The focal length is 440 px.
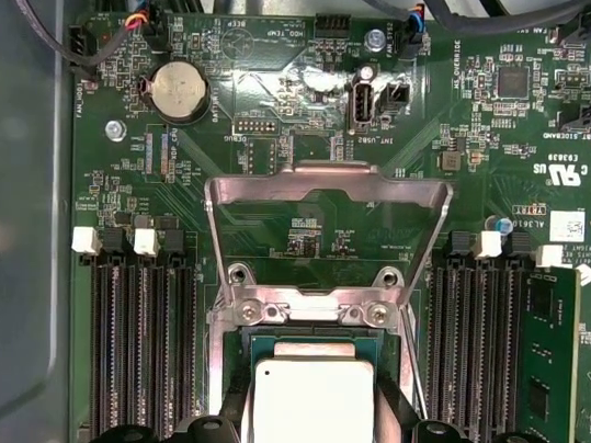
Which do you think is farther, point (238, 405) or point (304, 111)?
point (304, 111)

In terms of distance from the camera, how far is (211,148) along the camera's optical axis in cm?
16.4

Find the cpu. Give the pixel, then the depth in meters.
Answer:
(311,416), 0.154 meters

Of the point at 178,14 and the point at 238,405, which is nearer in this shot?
the point at 238,405

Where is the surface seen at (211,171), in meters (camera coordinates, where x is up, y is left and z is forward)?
(0.019, 0.032, 0.164)

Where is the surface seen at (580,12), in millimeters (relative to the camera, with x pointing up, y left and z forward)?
(75, -102, 159)

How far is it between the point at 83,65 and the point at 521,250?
0.163 metres

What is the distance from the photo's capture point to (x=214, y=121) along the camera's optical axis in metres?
0.165

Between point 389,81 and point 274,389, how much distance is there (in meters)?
0.122

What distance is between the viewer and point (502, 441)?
0.316ft

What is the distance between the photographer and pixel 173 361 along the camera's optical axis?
16.0 centimetres

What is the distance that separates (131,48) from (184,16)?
0.077 feet

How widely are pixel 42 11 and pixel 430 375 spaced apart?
18.9cm

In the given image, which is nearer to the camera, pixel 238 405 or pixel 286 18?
pixel 238 405

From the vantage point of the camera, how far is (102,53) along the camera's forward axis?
0.487ft

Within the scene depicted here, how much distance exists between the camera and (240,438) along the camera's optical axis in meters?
0.107

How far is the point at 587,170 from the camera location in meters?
0.167

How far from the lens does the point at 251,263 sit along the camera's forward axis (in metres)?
0.164
